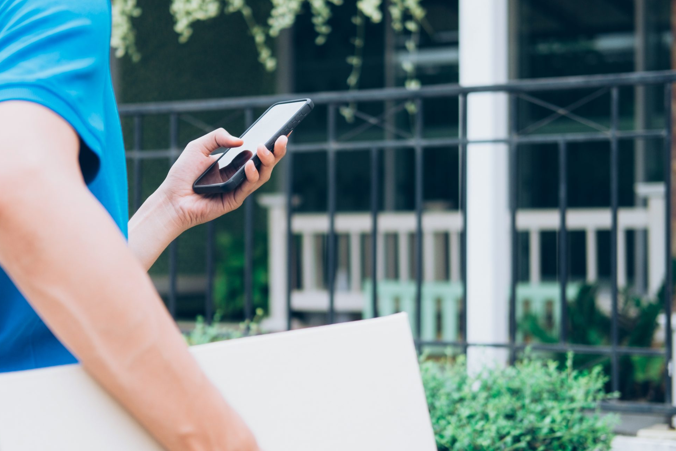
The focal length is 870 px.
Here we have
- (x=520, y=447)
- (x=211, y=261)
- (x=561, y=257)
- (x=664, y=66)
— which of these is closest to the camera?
(x=520, y=447)

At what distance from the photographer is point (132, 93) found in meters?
6.90

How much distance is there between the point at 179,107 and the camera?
3.94 m

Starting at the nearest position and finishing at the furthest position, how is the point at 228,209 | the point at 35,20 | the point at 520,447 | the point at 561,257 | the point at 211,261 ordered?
the point at 35,20, the point at 228,209, the point at 520,447, the point at 561,257, the point at 211,261

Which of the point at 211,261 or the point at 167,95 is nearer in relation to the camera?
the point at 211,261

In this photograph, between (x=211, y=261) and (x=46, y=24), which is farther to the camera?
(x=211, y=261)

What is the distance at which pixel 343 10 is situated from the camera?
310 inches

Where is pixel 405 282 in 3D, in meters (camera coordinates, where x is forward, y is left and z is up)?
(5.59, -0.43, -0.37)

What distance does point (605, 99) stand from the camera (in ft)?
22.9

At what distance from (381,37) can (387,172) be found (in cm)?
121

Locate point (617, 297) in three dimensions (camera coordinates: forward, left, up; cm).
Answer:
(333, -106, -27)

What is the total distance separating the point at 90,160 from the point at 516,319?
3.58 meters

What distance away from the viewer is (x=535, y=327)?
4.61m

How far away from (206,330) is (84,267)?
3.10 meters

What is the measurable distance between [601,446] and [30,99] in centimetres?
246

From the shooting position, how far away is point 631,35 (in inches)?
272

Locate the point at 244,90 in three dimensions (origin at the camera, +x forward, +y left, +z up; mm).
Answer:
(8191, 878, 1266)

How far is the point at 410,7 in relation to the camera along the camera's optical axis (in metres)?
4.71

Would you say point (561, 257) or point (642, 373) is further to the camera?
point (642, 373)

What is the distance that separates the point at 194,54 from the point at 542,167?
3.12 m

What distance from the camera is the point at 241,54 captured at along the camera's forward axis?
815cm

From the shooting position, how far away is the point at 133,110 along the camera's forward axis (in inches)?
159

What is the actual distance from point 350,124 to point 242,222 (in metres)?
1.44
